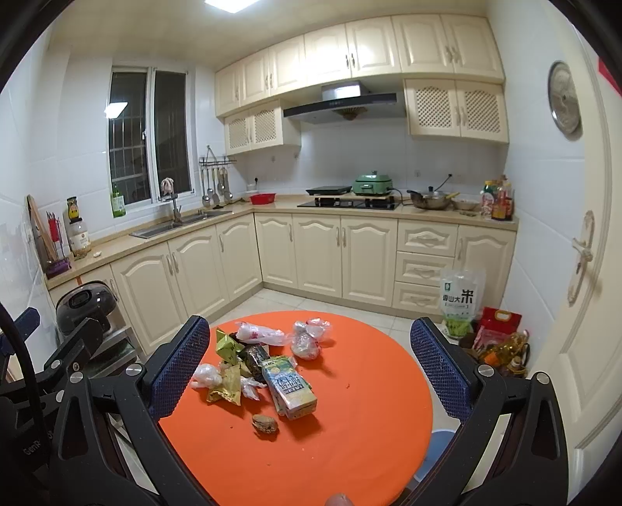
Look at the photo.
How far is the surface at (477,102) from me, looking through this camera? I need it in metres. 1.101
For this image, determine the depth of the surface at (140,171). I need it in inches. 64.2
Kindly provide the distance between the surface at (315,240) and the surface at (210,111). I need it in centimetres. 176.2
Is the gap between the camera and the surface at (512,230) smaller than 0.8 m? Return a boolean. false
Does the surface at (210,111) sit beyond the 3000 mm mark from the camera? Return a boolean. false
